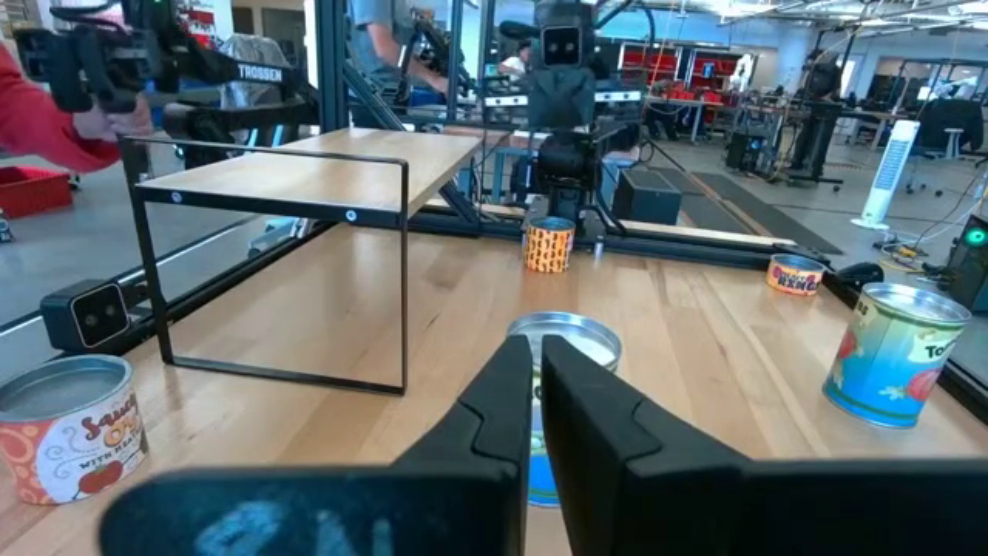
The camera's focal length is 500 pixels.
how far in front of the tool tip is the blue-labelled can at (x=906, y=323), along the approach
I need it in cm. ~23.6 cm
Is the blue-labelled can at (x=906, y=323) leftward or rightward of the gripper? right
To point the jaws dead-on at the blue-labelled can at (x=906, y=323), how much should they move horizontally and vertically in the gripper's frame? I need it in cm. right: 29.5 cm and down: 11.0 cm
